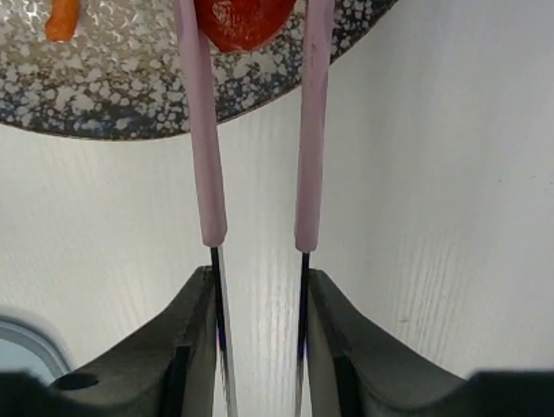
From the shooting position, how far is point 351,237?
0.28 m

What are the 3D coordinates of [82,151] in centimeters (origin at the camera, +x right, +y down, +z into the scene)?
(-8.9, -2.6, 24.2)

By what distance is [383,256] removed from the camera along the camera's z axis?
0.28 meters

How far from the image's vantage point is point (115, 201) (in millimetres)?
260

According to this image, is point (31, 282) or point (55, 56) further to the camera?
point (31, 282)

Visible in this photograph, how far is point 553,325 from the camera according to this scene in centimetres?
32.2

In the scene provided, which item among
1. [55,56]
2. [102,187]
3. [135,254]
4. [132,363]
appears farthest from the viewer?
[135,254]

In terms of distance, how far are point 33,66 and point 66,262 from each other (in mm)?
116

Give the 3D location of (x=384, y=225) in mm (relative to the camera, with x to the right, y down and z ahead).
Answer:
(54, 9, 272)

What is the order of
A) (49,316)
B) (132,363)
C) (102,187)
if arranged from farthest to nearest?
(49,316)
(102,187)
(132,363)

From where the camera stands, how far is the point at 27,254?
280 millimetres

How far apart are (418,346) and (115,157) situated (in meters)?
0.21

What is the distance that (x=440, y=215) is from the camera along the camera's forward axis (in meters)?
0.27

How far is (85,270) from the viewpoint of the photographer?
28.8cm

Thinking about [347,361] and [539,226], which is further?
[539,226]

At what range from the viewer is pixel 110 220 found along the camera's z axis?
0.873 feet

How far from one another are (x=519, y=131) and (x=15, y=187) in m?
0.24

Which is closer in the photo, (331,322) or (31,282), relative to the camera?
(331,322)

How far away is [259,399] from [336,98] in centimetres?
22.8

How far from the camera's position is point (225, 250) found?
0.917 feet

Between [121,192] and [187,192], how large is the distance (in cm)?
3.2

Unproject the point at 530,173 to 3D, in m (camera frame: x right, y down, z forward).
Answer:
(0.120, -0.016, 0.254)
